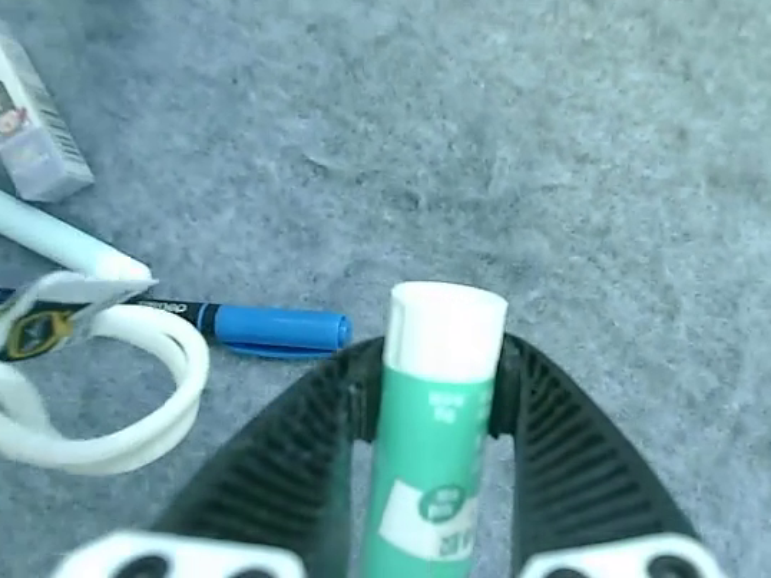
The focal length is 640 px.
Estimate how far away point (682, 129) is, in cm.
21.8
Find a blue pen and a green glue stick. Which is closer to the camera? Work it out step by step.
Blue pen: pixel (268, 333), depth ≈ 20.2 cm
Green glue stick: pixel (443, 340), depth ≈ 11.2 cm
Depths: 11.2 < 20.2
Closer to the camera: green glue stick
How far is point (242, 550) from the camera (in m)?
0.07
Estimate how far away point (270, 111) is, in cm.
22.4
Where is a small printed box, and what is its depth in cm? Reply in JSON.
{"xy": [36, 147], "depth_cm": 21.1}
